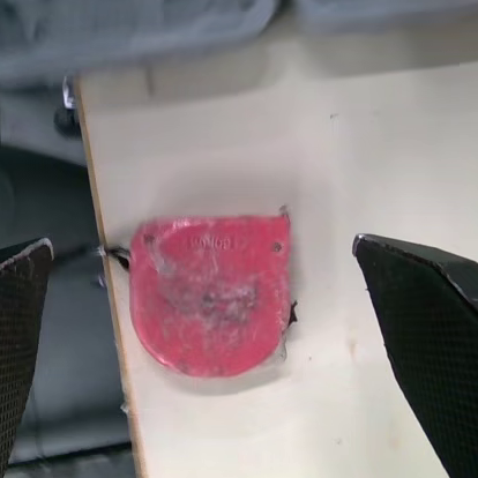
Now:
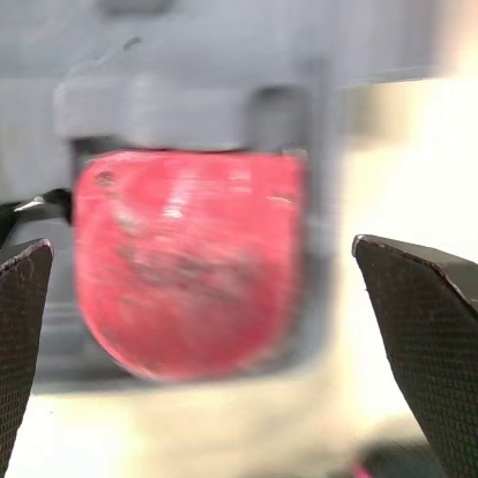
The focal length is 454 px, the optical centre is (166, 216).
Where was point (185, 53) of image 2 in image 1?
out of view
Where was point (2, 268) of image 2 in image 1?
on the gripper
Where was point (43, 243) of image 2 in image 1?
on the gripper
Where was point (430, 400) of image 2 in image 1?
on the gripper
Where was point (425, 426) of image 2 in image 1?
on the gripper
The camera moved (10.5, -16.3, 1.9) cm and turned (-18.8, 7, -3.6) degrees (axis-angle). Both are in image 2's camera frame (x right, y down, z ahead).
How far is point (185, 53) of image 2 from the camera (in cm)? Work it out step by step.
In image 1: out of view, so can't triangulate
Estimated depth ≈ 11.6 cm
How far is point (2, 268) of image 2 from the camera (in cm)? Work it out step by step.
In image 1: it moves with the camera, so can't triangulate
Estimated depth ≈ 7.7 cm
